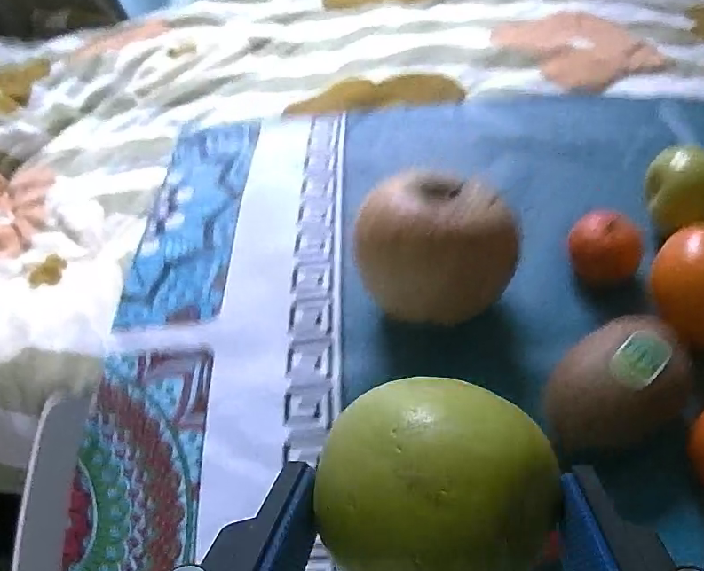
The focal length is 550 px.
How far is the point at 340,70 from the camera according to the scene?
80.8cm

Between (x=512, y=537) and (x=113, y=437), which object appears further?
(x=113, y=437)

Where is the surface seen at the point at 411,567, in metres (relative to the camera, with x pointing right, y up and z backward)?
(0.010, -0.052, -0.091)

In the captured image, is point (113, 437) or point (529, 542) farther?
point (113, 437)

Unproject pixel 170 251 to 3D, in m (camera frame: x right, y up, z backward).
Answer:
(-0.107, 0.021, -0.308)

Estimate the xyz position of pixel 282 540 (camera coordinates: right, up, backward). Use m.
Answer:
(-0.014, -0.045, -0.090)

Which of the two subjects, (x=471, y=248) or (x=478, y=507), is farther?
(x=471, y=248)

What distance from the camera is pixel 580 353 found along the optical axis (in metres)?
0.194

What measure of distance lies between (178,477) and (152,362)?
0.212 ft

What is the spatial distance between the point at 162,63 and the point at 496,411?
991 millimetres

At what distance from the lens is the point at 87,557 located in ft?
0.637

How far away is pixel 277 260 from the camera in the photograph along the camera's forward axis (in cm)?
29.1

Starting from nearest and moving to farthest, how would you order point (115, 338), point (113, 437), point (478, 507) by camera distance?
1. point (478, 507)
2. point (113, 437)
3. point (115, 338)

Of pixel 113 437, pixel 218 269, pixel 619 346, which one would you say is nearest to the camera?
pixel 619 346

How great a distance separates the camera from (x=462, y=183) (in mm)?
228

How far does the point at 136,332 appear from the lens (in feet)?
0.893

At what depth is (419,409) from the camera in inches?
4.05

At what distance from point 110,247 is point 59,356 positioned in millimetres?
170

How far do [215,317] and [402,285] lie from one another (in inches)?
4.14

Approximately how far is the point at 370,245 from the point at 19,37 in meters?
1.639

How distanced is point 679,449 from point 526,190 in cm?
17.0

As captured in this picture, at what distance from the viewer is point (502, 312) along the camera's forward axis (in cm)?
24.6

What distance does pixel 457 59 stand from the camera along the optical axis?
76.6 centimetres
